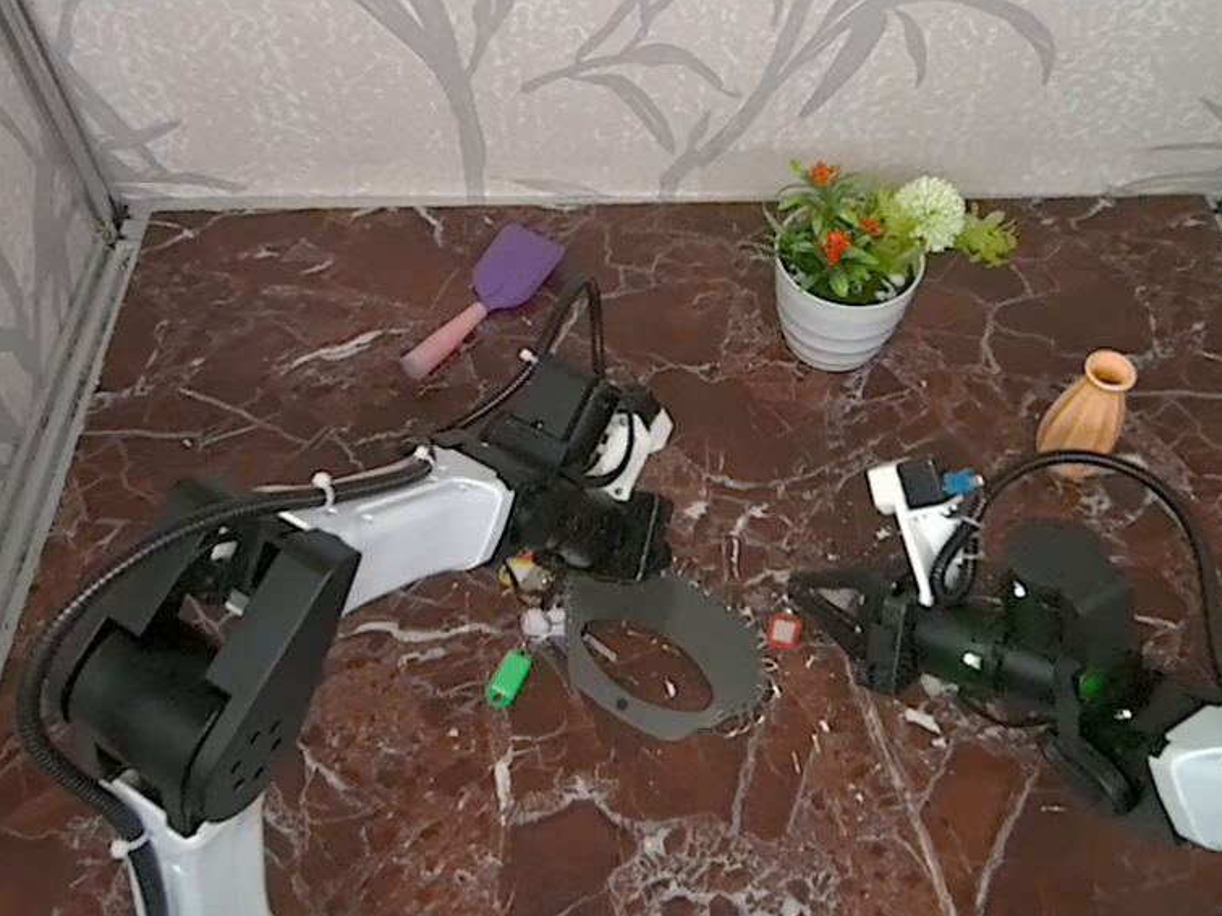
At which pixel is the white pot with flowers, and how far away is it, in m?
(850, 264), 0.994 m
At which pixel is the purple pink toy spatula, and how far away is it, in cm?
(517, 262), 116.3 cm
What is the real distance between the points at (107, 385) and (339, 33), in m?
0.389
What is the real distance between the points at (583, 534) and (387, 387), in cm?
33.7
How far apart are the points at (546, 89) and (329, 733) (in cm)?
61.4
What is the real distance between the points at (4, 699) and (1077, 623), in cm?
77.3
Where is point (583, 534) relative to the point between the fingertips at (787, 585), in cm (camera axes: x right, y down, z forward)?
-14.1, -3.5, -0.2
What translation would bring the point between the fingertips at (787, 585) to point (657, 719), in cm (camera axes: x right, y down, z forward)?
-8.8, 11.6, 6.6
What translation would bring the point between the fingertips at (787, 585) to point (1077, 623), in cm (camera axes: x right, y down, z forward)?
13.7, -1.7, -16.8
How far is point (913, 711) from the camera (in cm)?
89.2
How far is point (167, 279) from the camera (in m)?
1.174
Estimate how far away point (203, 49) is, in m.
1.123
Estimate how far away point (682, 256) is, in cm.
118.9
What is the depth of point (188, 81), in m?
1.156
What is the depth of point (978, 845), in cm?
83.6
